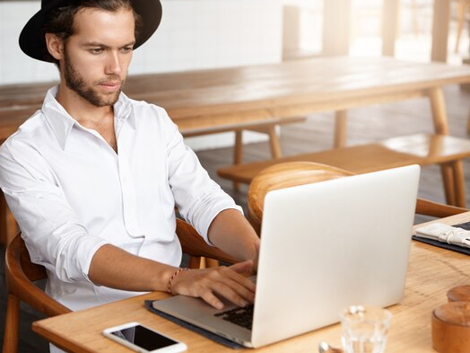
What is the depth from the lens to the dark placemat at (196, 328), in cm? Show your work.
Opposite edges: (144, 302), (236, 349)
Actual span across the view ≈ 17.9 cm
Span in pixels = √((236 − 144)² + (349 − 302)²) = 103 px
Focal length ≈ 1360 px
Distance from the camera = focal length × actual span / span in pixels = 1360 × 17.9 / 103 = 236.3 cm
